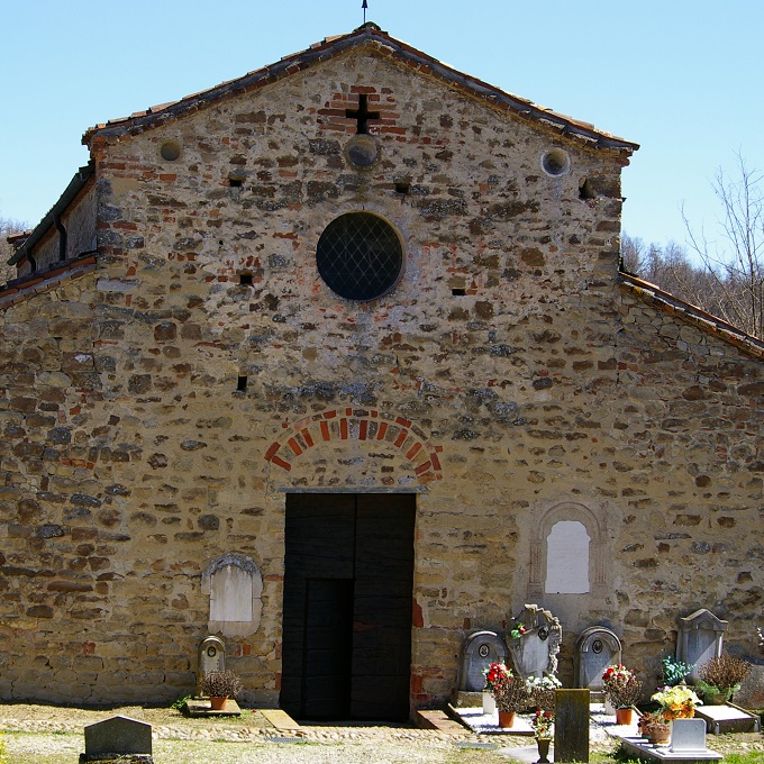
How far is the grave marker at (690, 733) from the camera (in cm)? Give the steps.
Edges: (671, 735), (706, 735)
Actual span across the view ≈ 37.5 cm
Span in the image = 706 - 671 = 35 px
Focal length ≈ 2390 px
Distance from the camera = focal length · actual span / span in the image = 2390 · 37.5 / 35 = 2560.7 cm
